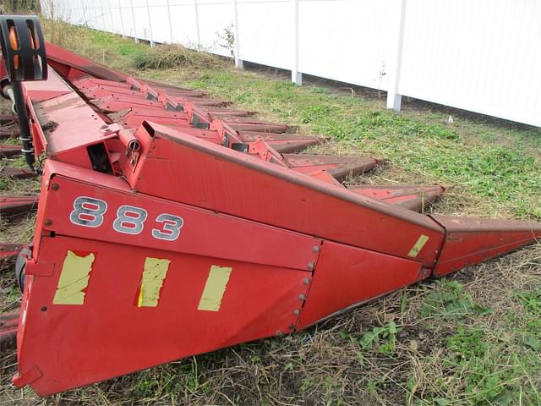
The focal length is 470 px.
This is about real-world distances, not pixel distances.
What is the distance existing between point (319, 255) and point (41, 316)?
1.02 meters

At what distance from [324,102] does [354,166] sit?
3.21m

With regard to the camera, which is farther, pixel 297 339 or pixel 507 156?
pixel 507 156

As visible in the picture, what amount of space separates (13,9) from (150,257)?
10.7m

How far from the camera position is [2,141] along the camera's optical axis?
486 centimetres

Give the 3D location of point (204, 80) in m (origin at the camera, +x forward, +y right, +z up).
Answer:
(8.55, -1.21, 2.25)

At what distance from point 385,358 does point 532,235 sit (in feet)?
4.02

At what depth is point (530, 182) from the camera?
3.48 meters

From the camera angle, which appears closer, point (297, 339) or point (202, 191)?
point (202, 191)

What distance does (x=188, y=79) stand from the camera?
882 cm

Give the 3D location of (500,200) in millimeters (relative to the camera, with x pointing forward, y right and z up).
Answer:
(3199, 1579, 15)

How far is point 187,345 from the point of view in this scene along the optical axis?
177cm

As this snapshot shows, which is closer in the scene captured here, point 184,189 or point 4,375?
point 184,189

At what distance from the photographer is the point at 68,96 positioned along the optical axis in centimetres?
251

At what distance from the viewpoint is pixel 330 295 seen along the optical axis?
6.58ft

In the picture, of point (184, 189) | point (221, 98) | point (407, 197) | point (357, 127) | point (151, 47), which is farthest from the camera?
point (151, 47)

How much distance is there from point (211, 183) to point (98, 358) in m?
0.73

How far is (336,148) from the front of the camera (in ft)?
14.3

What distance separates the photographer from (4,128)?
506 cm

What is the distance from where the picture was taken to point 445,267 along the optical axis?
2324mm

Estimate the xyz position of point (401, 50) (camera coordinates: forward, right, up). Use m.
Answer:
(5.86, 1.66, 1.92)

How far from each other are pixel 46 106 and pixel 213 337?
1463 millimetres

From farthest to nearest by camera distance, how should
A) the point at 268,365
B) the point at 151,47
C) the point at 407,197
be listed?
the point at 151,47
the point at 407,197
the point at 268,365
